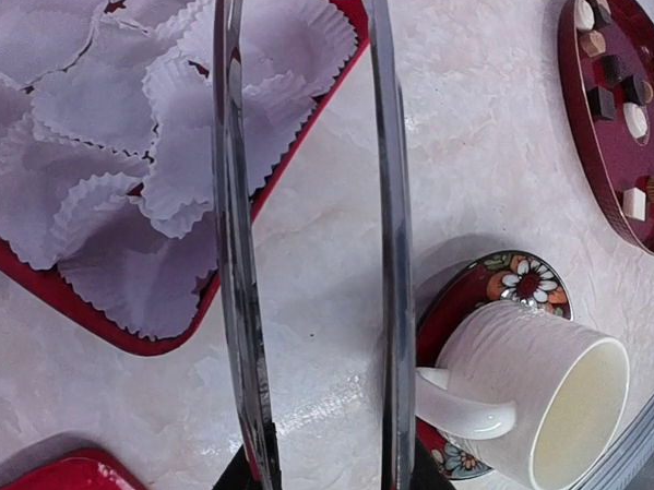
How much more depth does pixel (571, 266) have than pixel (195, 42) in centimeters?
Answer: Estimated 11.6 centimeters.
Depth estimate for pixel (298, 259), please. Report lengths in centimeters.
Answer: Somewhere near 19.7 centimeters.
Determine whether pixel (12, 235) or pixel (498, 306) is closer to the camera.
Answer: Pixel (12, 235), it seems.
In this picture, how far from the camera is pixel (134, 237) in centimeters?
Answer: Approximately 16.0 centimeters.
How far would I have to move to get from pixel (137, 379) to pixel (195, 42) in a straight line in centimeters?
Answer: My estimate is 16.6 centimeters.
